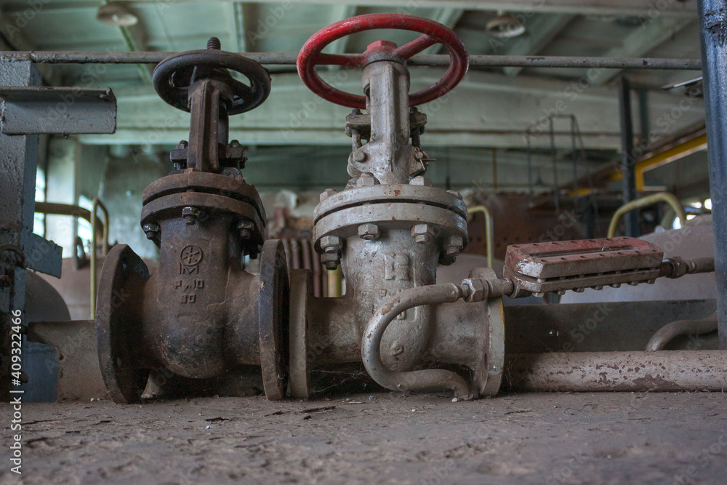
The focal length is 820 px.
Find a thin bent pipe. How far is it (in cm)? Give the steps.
Location: (412, 376)
Endpoints: (411, 289), (412, 390)
Span in the image = sqrt((412 - 411)**2 + (390 - 289)**2) = 101 px
True span ~ 12.9 cm
Distance from the camera = focal length * true span / span in the image = 820 * 12.9 / 101 = 104.7 cm
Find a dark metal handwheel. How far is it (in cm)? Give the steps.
Location: (210, 61)
Endpoints: (153, 73), (270, 83)
Span in the image = sqrt((270 - 153)**2 + (83 - 73)**2) = 117 px
True span ~ 16.8 cm
Distance from the camera = focal length * true span / span in the image = 820 * 16.8 / 117 = 117.7 cm
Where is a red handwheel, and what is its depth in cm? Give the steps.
Location: (376, 53)
Endpoints: (297, 60), (466, 50)
Span in the image = sqrt((466 - 297)**2 + (60 - 50)**2) = 169 px
True span ~ 24.4 cm
Distance from the camera = focal length * true span / span in the image = 820 * 24.4 / 169 = 118.4 cm
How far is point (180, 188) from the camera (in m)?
1.080
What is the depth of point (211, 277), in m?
1.090
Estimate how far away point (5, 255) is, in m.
1.172
